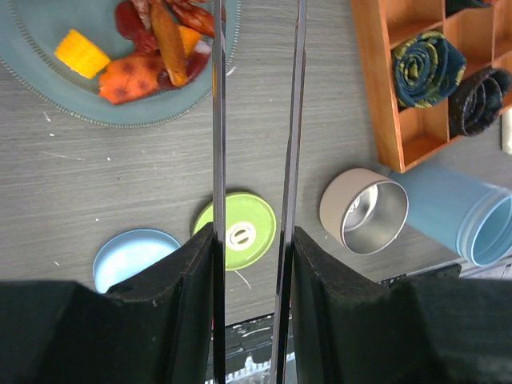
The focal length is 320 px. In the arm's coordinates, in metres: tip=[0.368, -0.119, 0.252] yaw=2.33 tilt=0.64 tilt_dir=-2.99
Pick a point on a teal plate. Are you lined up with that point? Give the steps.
Teal plate: at (34, 27)
Where the gripper would land if lowered straight down: (172, 138)
Error right in the picture ~ -0.108 m
Error up in the picture ~ 0.104 m
Picture right, in the arm's axes = (cos(yaw), sin(yaw)) = (cos(2.33), sin(2.33)) = (-0.688, 0.725)
Picture up, in the arm's axes = (-sin(yaw), cos(yaw)) = (-0.725, -0.688)
Move = error right * picture right + error up * picture up = -0.108 * (-0.688, 0.725) + 0.104 * (-0.725, -0.688) = (-0.001, -0.150) m
Goal = tip + move = (0.368, -0.119) + (-0.001, -0.150) = (0.367, -0.269) m
Distance to move = sqrt((-0.001)**2 + (-0.150)**2) = 0.150 m
Lined up (within 0.02 m)? 0.150 >= 0.02, so no
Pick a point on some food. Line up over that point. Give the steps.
Food: at (75, 51)
Where the gripper would land if lowered straight down: (172, 138)
Error right in the picture ~ -0.078 m
Error up in the picture ~ 0.085 m
Picture right, in the arm's axes = (cos(yaw), sin(yaw)) = (cos(2.33), sin(2.33)) = (-0.688, 0.725)
Picture up, in the arm's axes = (-sin(yaw), cos(yaw)) = (-0.725, -0.688)
Move = error right * picture right + error up * picture up = -0.078 * (-0.688, 0.725) + 0.085 * (-0.725, -0.688) = (-0.008, -0.115) m
Goal = tip + move = (0.368, -0.119) + (-0.008, -0.115) = (0.360, -0.234) m
Distance to move = sqrt((-0.008)**2 + (-0.115)**2) = 0.115 m
Lined up to begin with (within 0.02 m)? 0.115 >= 0.02, so no
